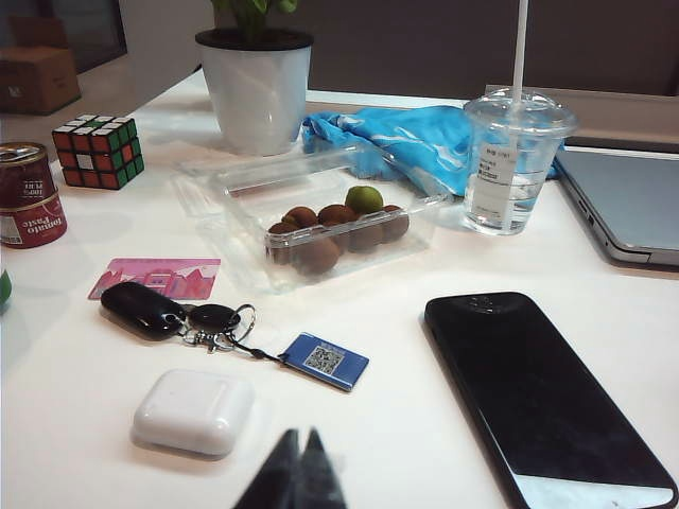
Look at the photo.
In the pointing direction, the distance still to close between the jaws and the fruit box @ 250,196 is 39 centimetres.
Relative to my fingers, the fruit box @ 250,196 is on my left.
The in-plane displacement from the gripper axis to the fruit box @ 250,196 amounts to 9 centimetres left and 10 centimetres down.
